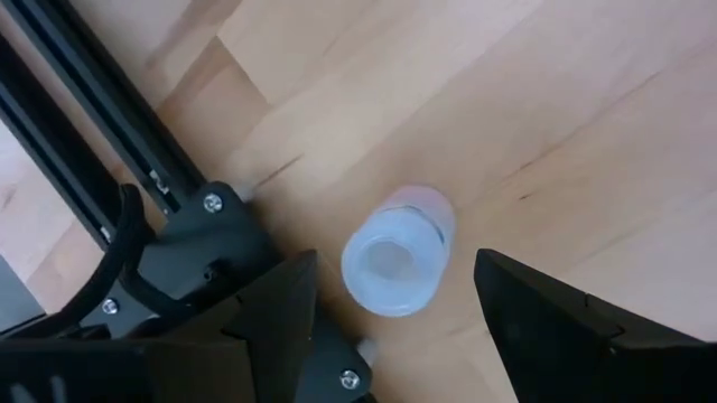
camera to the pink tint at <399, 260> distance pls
11.3 centimeters
